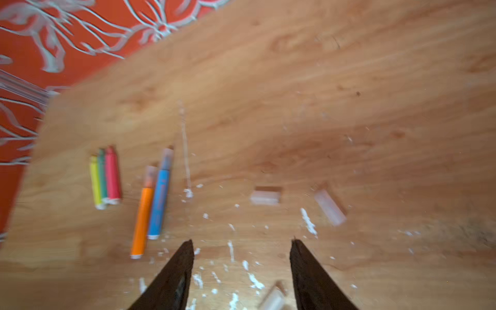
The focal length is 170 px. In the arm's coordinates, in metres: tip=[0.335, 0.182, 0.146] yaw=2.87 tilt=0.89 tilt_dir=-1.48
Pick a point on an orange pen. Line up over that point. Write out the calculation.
Orange pen: at (147, 193)
Going straight down, the gripper lands at: (284, 231)
Error right in the picture ≈ -0.218 m
Error up in the picture ≈ 0.051 m
Picture right, in the arm's axes = (cos(yaw), sin(yaw)) = (cos(2.87), sin(2.87)) = (-0.963, 0.268)
Picture up, in the arm's axes = (-sin(yaw), cos(yaw)) = (-0.268, -0.963)
Move = error right × picture right + error up × picture up = -0.218 × (-0.963, 0.268) + 0.051 × (-0.268, -0.963) = (0.196, -0.108) m
New position = tip + move = (0.335, 0.182) + (0.196, -0.108) = (0.531, 0.074) m
Length of the move = √(0.196² + (-0.108)²) = 0.224 m
Lined up before moving (within 0.02 m)? 0.224 ≥ 0.02, so no
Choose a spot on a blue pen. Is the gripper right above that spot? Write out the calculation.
Blue pen: at (162, 178)
Going straight down, the gripper lands at: (284, 231)
Error right in the picture ≈ -0.187 m
Error up in the picture ≈ 0.072 m
Picture right, in the arm's axes = (cos(yaw), sin(yaw)) = (cos(2.87), sin(2.87)) = (-0.963, 0.268)
Picture up, in the arm's axes = (-sin(yaw), cos(yaw)) = (-0.268, -0.963)
Move = error right × picture right + error up × picture up = -0.187 × (-0.963, 0.268) + 0.072 × (-0.268, -0.963) = (0.161, -0.119) m
New position = tip + move = (0.335, 0.182) + (0.161, -0.119) = (0.496, 0.063) m
Length of the move = √(0.161² + (-0.119)²) = 0.200 m
Lined up (within 0.02 m)? 0.200 ≥ 0.02, so no
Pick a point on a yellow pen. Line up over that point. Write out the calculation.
Yellow pen: at (93, 163)
Going straight down, the gripper lands at: (284, 231)
Error right in the picture ≈ -0.381 m
Error up in the picture ≈ 0.116 m
Picture right, in the arm's axes = (cos(yaw), sin(yaw)) = (cos(2.87), sin(2.87)) = (-0.963, 0.268)
Picture up, in the arm's axes = (-sin(yaw), cos(yaw)) = (-0.268, -0.963)
Move = error right × picture right + error up × picture up = -0.381 × (-0.963, 0.268) + 0.116 × (-0.268, -0.963) = (0.336, -0.214) m
New position = tip + move = (0.335, 0.182) + (0.336, -0.214) = (0.671, -0.032) m
Length of the move = √(0.336² + (-0.214)²) = 0.398 m
Lined up before moving (within 0.02 m)? 0.398 ≥ 0.02, so no
